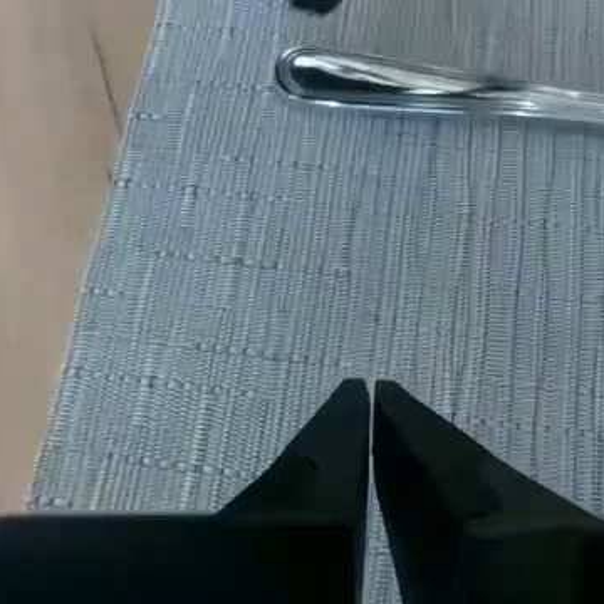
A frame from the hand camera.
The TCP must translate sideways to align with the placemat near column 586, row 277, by 6 cm to the right.
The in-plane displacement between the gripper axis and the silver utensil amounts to 1 cm to the left and 6 cm up.
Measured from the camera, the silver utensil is 16 cm away.
